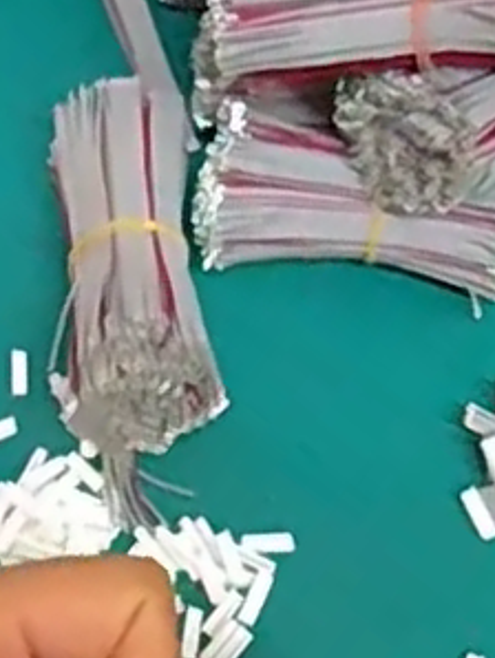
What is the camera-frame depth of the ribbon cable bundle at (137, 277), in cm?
35.1
